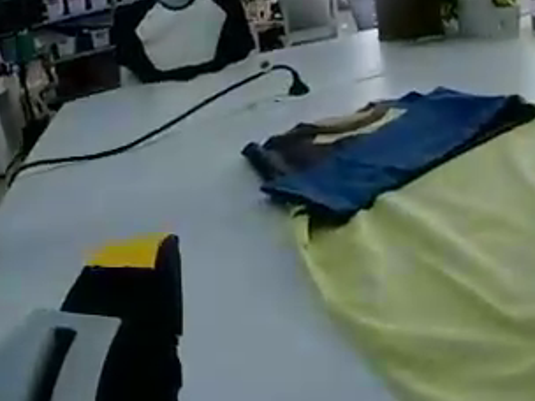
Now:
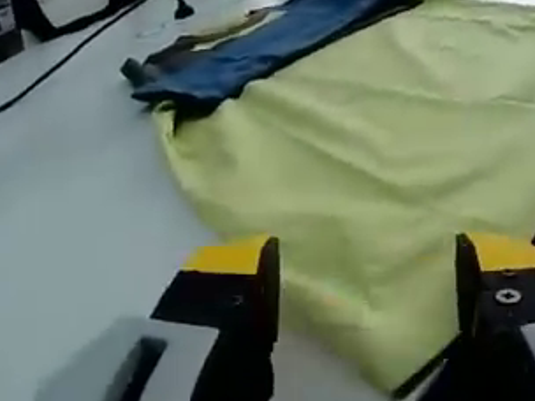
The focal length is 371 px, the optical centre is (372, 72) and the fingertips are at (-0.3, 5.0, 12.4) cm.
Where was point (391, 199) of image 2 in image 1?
[510, 333]
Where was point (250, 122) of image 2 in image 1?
[384, 241]
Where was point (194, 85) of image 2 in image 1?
[323, 189]
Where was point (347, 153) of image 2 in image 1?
[473, 285]
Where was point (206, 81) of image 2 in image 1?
[335, 186]
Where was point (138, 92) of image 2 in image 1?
[267, 186]
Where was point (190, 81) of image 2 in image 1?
[319, 184]
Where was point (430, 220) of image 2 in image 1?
out of view
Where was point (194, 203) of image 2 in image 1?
[336, 318]
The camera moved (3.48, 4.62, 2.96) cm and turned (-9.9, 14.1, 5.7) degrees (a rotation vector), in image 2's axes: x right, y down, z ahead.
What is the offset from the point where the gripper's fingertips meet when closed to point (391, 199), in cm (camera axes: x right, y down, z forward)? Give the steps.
Same point in image 1: (510, 333)
Lens distortion: too large to triangulate
Depth by eye ~ 15.5 cm
Right of the camera ~ 0.8 cm
Down from the camera ~ 5.6 cm
Offset = (right, down, depth) - fingertips = (0.8, 5.6, 15.5) - (-0.3, 5.0, 12.4) = (1.1, 0.6, 3.1) cm
Between the fingers? no
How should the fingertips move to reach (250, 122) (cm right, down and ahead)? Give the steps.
Same point in image 1: (384, 241)
Lens distortion: too large to triangulate
Depth by eye ~ 22.9 cm
Right of the camera ~ -7.9 cm
Down from the camera ~ 3.2 cm
Offset = (right, down, depth) - fingertips = (-7.9, 3.2, 22.9) - (-0.3, 5.0, 12.4) = (-7.6, -1.8, 10.5) cm
Between the fingers? no
